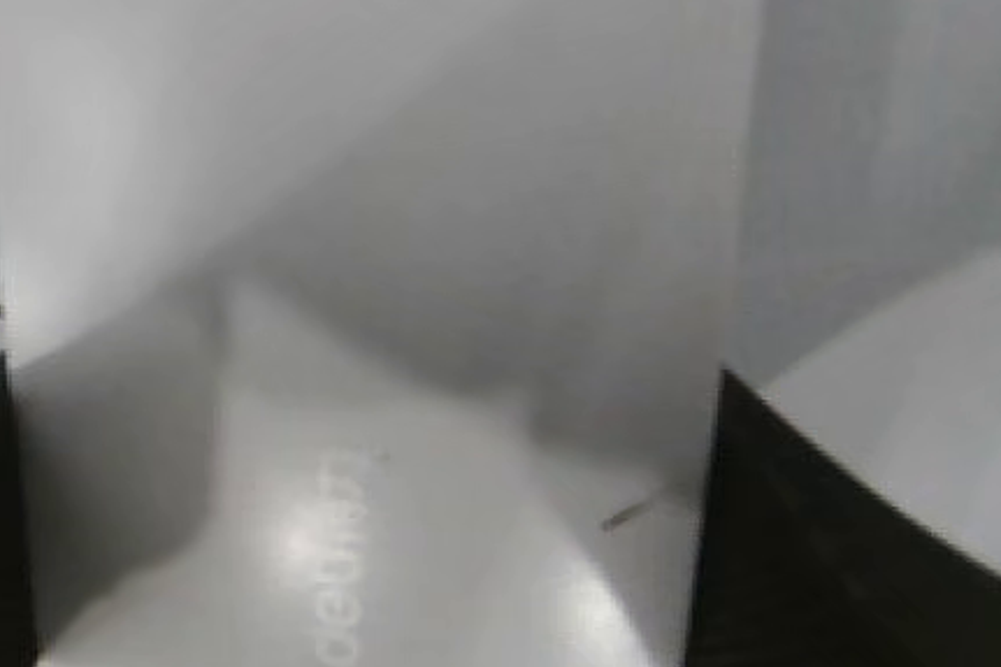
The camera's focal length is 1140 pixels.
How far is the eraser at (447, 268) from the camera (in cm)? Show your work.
Physical span ≈ 6.0 cm
Edge pixels: (1, 268), (730, 268)
Span in pixels = 730 - 1 = 729 px
Distance = focal length · physical span / span in pixels = 1140 · 6.0 / 729 = 9.4 cm
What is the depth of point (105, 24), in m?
0.090
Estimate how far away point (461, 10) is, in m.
0.087
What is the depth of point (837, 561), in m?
0.078
